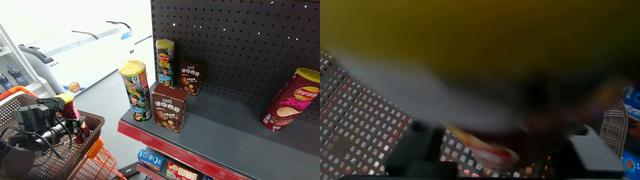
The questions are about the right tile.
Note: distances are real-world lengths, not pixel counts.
Find the distance between pixel (342, 131) and pixel (386, 142). 77 millimeters
What's the distance from my viewpoint to pixel (335, 159)? 232 millimeters
Work out how far pixel (471, 169) is from the camera's viewpoint. 207 millimeters
From where this photo was taken, how far away is pixel (370, 101)? 257 millimeters
What depth would a depth sensor at the camera report for pixel (342, 131)? 245 millimeters
